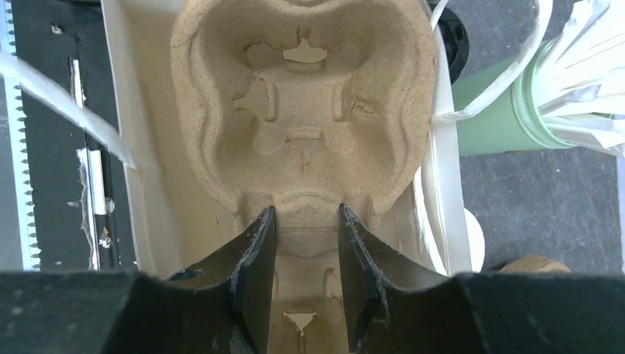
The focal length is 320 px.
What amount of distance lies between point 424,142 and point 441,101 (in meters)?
0.020

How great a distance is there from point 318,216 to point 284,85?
68mm

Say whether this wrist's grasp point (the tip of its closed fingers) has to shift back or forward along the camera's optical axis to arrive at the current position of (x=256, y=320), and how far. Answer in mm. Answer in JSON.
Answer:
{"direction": "back", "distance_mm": 61}

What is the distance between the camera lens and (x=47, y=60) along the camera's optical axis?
1.075 feet

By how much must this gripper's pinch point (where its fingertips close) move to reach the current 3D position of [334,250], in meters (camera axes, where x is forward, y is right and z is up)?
(0.008, 0.013, -0.019)

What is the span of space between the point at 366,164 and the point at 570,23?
229 mm

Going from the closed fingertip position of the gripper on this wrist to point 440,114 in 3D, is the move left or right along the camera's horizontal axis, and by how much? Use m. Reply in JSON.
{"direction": "right", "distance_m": 0.059}

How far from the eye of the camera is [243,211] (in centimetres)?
14.7

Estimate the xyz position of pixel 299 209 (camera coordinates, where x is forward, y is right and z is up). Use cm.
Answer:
(14.7, -0.5, -1.5)

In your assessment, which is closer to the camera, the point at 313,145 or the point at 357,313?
the point at 357,313

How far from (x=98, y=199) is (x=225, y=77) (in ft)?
0.962

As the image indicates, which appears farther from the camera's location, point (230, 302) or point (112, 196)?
point (112, 196)

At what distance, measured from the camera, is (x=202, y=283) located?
6.6cm

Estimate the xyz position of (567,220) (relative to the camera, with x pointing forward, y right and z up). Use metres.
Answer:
(0.503, 0.409, -0.067)

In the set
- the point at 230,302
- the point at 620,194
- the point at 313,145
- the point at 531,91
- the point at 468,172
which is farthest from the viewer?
the point at 620,194

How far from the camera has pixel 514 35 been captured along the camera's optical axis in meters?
0.475

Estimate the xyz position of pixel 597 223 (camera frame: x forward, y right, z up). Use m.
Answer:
(0.518, 0.470, -0.075)

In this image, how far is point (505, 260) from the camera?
473mm

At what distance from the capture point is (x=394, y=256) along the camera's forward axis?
0.089 m

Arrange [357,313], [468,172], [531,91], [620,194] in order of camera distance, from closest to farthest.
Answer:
[357,313] < [531,91] < [468,172] < [620,194]

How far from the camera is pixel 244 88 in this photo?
0.146 m

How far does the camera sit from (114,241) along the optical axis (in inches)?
13.69

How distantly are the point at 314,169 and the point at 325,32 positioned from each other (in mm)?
63

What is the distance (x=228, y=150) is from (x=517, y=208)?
48.7 cm

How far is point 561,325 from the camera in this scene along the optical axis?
0.030 meters

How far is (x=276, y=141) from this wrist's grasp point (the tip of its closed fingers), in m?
0.042

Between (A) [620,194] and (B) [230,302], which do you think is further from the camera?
(A) [620,194]
